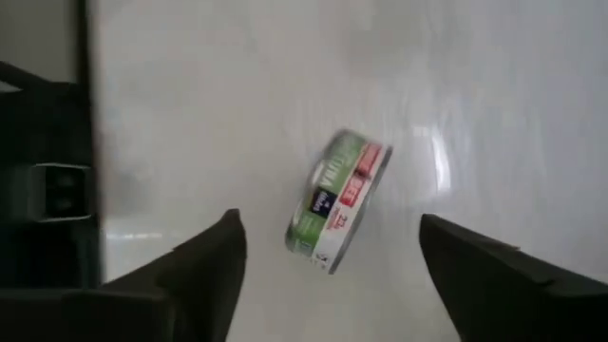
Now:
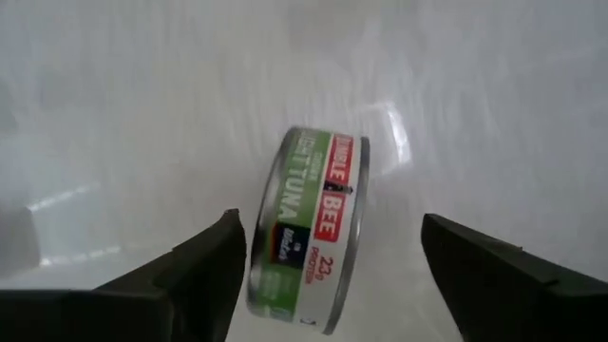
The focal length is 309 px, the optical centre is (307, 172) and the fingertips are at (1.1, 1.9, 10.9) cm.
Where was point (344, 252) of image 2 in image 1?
[355, 214]
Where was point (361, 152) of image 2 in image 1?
[385, 155]
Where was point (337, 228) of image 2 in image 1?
[355, 199]
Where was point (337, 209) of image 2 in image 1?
[358, 187]
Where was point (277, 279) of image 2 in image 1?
[309, 222]
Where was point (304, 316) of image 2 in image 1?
[319, 253]
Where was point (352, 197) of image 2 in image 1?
[370, 182]
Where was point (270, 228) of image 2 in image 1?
[313, 189]
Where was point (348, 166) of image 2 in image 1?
[372, 163]
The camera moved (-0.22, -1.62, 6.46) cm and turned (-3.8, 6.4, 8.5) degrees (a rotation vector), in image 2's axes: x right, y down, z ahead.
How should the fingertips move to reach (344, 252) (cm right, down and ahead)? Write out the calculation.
In image 1: (355, 214)
Lens distortion: small
With the camera's turn undone = (355, 214) rotated by (3.8, -6.4, -8.5) degrees = (324, 188)
Shift in y = 188 - 252 = -64 px
Pixels from centre = 188 - 172 = 16 px
Depth = (focal length * move down - pixels from centre * move ahead) / shift = (309 * (-1.62) - 16 * 6.46) / (-64) = (-500.58 - 103.36) / (-64) = -603.94 / (-64) = 9.4 cm
Right of the camera = (x - centre x) * depth / focal length = (344 - 307) * 9.4 / 309 = 1.1 cm
Down from the camera = (y - centre y) * depth / focal length = (252 - 172) * 9.4 / 309 = 2.4 cm
Offset = (right, down, depth) - fingertips = (1.1, 2.4, 9.4) - (1.1, 1.9, 10.9) = (0.0, 0.5, -1.5) cm
Between the fingers? yes
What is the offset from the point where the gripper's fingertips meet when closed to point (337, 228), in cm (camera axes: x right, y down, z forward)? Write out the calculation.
In image 1: (355, 199)
Lens distortion: small
With the camera's turn undone = (355, 199) rotated by (3.8, -6.4, -8.5) degrees = (322, 174)
Shift in y = 174 - 228 = -54 px
Pixels from centre = 174 - 172 = 2 px
Depth = (focal length * move down - pixels from centre * move ahead) / shift = (309 * (-1.62) - 2 * 6.46) / (-54) = (-500.58 - 12.92) / (-54) = -513.5 / (-54) = 9.5 cm
Right of the camera = (x - centre x) * depth / focal length = (337 - 307) * 9.5 / 309 = 0.9 cm
Down from the camera = (y - centre y) * depth / focal length = (228 - 172) * 9.5 / 309 = 1.7 cm
Offset = (right, down, depth) - fingertips = (0.9, 1.7, 9.5) - (1.1, 1.9, 10.9) = (-0.2, -0.2, -1.4) cm
Between the fingers? yes
